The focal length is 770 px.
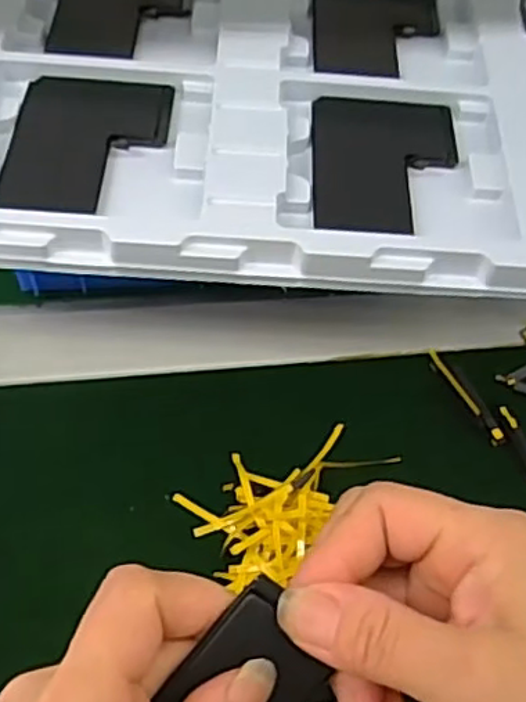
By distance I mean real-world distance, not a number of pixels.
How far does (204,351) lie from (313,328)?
5.5 centimetres

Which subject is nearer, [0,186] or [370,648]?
[370,648]

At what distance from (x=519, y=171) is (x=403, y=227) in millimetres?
62

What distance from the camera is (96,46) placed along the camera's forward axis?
1.267ft

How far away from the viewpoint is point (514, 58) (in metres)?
0.39

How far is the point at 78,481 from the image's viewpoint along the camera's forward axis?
0.33 m

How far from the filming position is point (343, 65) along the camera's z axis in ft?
1.28

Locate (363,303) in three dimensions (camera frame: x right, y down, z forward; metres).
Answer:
(0.051, -0.024, 0.393)

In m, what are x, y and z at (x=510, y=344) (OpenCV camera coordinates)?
(0.123, -0.003, 0.385)

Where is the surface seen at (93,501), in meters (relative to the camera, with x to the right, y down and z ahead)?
(-0.071, 0.063, 0.323)

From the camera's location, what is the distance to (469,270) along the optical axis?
314mm

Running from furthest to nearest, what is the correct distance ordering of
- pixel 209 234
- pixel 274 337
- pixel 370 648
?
pixel 274 337 > pixel 209 234 > pixel 370 648

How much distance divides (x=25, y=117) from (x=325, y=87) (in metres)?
0.14

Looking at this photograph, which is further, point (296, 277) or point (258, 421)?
point (258, 421)

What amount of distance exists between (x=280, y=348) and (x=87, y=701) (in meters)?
0.22

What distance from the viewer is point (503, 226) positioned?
0.32m

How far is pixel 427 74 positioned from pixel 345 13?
0.06 metres

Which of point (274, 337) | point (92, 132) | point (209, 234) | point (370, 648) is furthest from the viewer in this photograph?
point (274, 337)

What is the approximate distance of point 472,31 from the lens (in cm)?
40.4

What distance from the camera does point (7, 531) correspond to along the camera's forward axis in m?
0.31

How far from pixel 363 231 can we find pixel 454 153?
0.220ft

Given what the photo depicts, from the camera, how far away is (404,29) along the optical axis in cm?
40.5

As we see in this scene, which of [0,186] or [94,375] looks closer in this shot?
[0,186]
